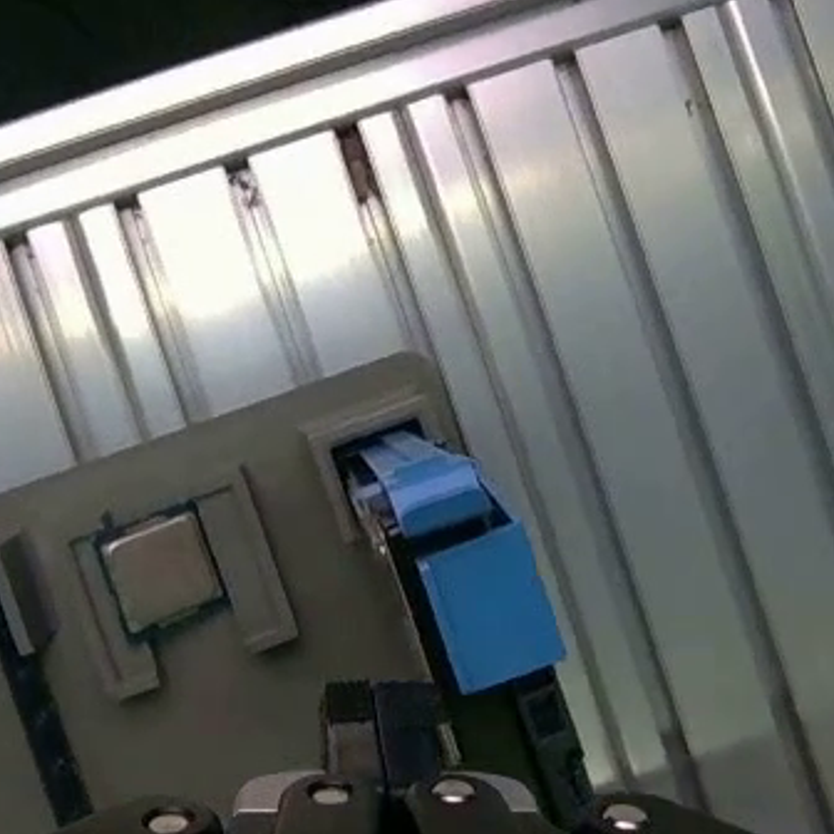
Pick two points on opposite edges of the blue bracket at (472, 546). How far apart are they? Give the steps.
True size ≈ 2.0 cm
Endpoints: (421, 575), (516, 522)
Size in pixels = √((516 - 421)² + (575 - 522)²) = 109 px
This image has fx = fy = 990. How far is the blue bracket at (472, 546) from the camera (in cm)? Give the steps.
Distance from the camera = focal length · true size / size in pixels = 990 · 2.0 / 109 = 18.2 cm
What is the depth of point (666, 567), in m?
0.34
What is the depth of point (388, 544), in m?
0.18
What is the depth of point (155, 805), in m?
0.11
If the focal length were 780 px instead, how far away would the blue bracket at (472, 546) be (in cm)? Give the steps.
Distance from the camera = focal length · true size / size in pixels = 780 · 2.0 / 109 = 14.3 cm
